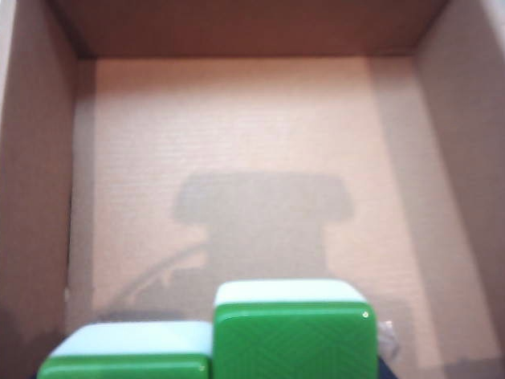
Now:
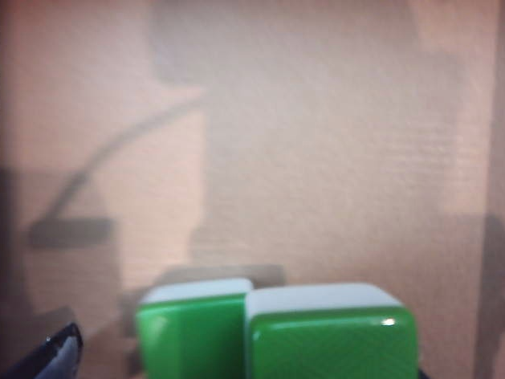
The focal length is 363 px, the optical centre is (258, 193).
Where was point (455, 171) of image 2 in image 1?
[386, 199]
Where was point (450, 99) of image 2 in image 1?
[379, 157]
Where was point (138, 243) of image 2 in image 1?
[173, 231]
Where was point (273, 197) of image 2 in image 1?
[268, 207]
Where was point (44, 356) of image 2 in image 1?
on the gripper
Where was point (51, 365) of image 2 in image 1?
on the gripper
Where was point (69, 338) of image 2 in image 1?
on the gripper
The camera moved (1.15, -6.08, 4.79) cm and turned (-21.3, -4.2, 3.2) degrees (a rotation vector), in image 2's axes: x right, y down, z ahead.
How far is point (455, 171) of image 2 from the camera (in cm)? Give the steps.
Same point in image 1: (386, 199)
Lens distortion: small
Corrected for the turn = (386, 199) rotated by (21.3, 4.2, -3.2) degrees = (424, 47)
Disparity in y = 47 − 171 = -124 px
Pixels from centre = 47 − 193 = -146 px
Depth = (focal length × move down − pixels from centre × move ahead) ÷ disparity = (363 × (-6.08) − (-146) × 4.79) ÷ (-124) = (-2207.04 − (-699.34)) ÷ (-124) = -1507.7 ÷ (-124) = 12.2 cm
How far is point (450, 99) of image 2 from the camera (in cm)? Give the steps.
Same point in image 1: (379, 157)
Lens distortion: small
Corrected for the turn = (379, 157) rotated by (21.3, 4.2, -3.2) degrees = (420, -4)
Disparity in y = -4 − 99 = -103 px
Pixels from centre = -4 − 193 = -197 px
Depth = (focal length × move down − pixels from centre × move ahead) ÷ disparity = (363 × (-6.08) − (-197) × 4.79) ÷ (-103) = (-2207.04 − (-943.63)) ÷ (-103) = -1263.41 ÷ (-103) = 12.3 cm
